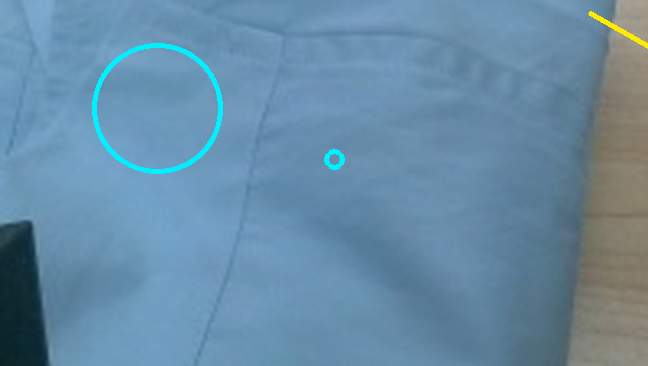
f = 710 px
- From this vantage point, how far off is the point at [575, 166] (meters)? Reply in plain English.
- The camera is separated from the point at [575, 166] by 0.159 meters.
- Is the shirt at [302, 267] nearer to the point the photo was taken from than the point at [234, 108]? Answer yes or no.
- Yes.
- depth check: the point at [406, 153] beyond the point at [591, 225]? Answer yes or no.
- No.
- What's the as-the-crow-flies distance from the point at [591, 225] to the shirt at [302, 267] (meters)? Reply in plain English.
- The Euclidean distance from the point at [591, 225] to the shirt at [302, 267] measures 0.076 meters.
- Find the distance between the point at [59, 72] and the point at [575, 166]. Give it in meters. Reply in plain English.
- The direct distance between the point at [59, 72] and the point at [575, 166] works out to 0.135 meters.
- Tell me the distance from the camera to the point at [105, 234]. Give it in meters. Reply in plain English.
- From the viewpoint of this photo, the point at [105, 234] is 0.162 meters away.
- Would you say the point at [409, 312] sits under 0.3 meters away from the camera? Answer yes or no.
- Yes.
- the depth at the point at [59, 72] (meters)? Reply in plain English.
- The range from the camera to the point at [59, 72] is 0.192 meters.
